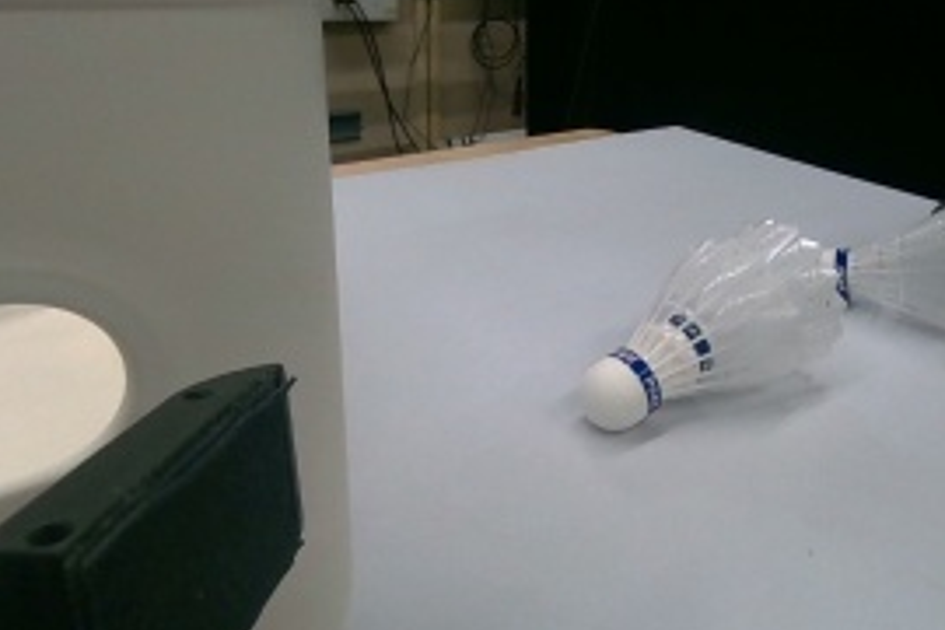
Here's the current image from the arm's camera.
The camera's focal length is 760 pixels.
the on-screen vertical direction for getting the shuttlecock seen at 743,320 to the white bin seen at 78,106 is up
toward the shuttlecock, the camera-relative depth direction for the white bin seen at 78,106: farther
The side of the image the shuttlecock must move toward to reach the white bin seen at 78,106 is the left.
